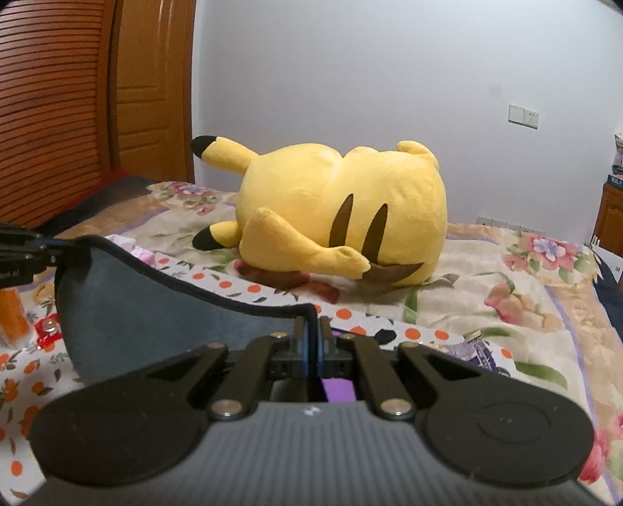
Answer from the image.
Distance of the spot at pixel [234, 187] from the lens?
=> 69.3 in
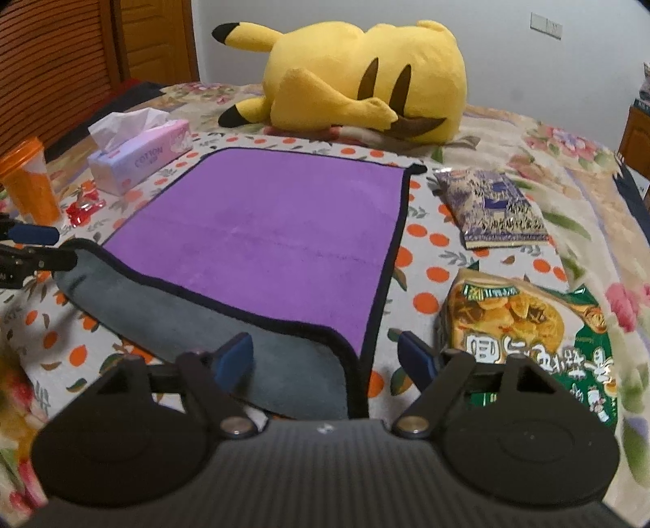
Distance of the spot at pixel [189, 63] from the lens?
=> 55.3 in
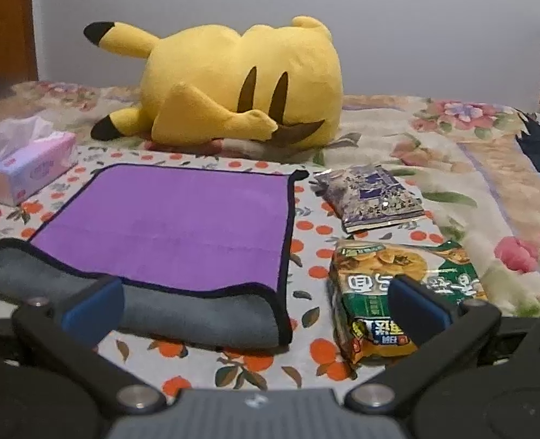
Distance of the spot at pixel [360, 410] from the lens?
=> 2.2 in
